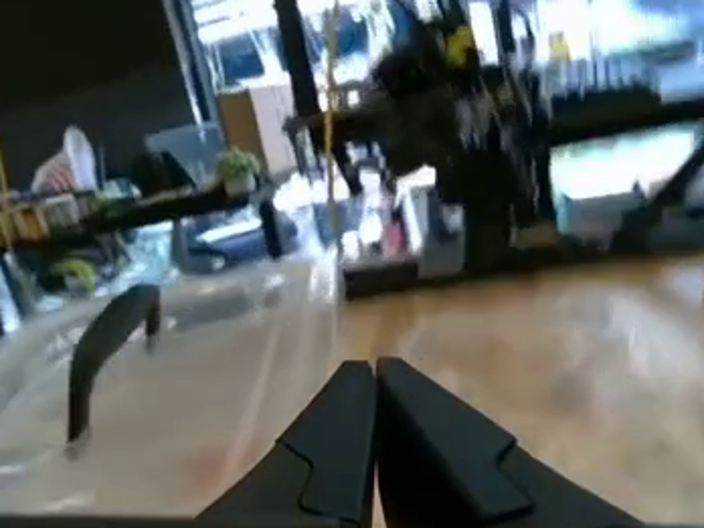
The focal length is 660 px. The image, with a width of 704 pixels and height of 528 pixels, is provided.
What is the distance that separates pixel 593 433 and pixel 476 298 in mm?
258

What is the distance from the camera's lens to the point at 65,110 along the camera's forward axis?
3293mm

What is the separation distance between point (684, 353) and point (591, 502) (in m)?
0.477

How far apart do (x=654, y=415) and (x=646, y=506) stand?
8.7 centimetres

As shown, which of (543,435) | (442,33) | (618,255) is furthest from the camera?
(618,255)

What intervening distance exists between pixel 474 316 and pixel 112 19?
317.1cm

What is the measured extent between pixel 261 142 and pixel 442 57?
5.344ft

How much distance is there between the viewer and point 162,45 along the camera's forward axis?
3.236 metres

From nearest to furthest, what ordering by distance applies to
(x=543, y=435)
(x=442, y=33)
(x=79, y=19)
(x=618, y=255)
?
(x=543, y=435) < (x=442, y=33) < (x=618, y=255) < (x=79, y=19)

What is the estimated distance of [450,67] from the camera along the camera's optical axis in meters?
0.611

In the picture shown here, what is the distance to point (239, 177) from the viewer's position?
2080 mm

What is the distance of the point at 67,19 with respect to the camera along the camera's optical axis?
10.493 ft

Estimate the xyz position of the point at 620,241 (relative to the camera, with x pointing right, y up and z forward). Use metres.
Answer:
(0.291, 0.024, 0.742)

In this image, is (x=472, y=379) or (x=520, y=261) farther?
(x=520, y=261)

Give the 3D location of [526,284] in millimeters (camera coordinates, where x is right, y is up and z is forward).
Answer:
(174, -21, 674)

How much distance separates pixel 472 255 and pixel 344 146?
223 millimetres

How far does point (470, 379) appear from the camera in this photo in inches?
19.89

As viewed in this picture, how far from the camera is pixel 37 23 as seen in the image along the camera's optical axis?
319.6 centimetres

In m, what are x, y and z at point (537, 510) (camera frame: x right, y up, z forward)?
(0.017, -0.022, 0.060)

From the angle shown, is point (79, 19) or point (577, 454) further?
point (79, 19)

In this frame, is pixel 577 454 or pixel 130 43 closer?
pixel 577 454

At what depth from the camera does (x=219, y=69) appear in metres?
3.208

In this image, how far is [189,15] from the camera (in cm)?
322.4
